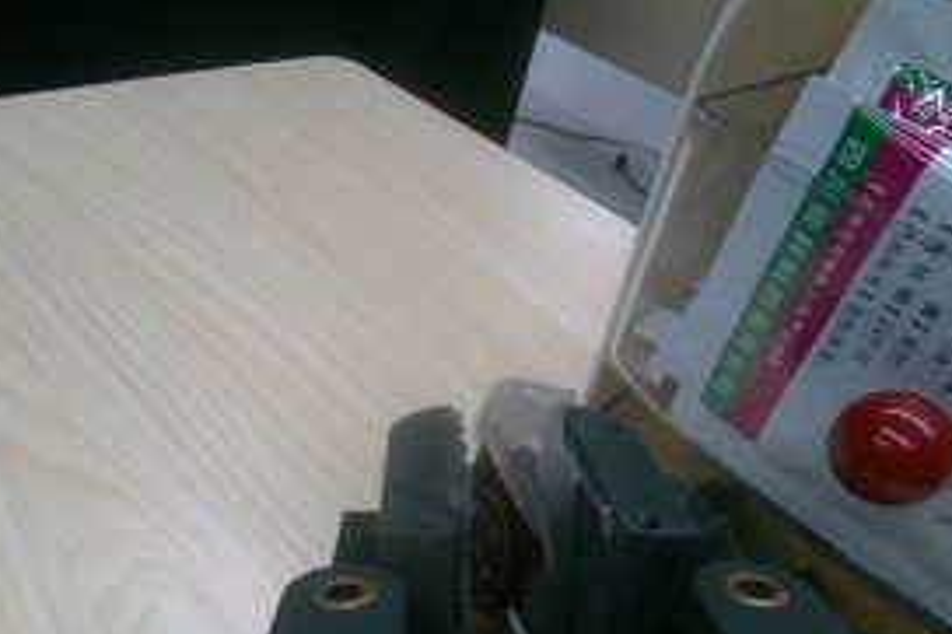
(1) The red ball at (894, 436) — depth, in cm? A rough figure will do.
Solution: I'd say 11 centimeters.
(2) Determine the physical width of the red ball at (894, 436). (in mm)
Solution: 17 millimeters, roughly.
